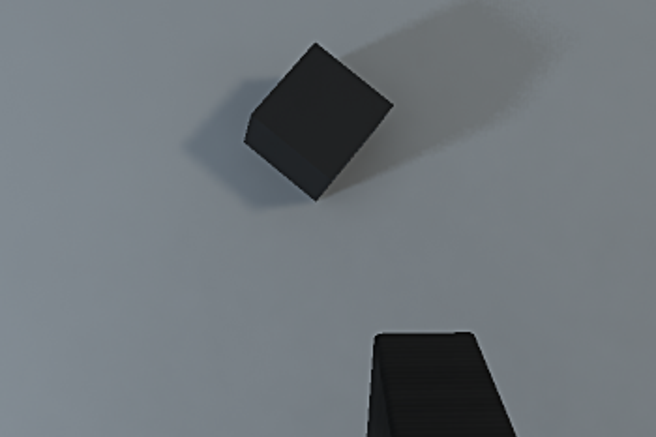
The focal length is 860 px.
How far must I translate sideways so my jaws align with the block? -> 24 mm right
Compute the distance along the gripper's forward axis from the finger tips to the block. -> 133 mm
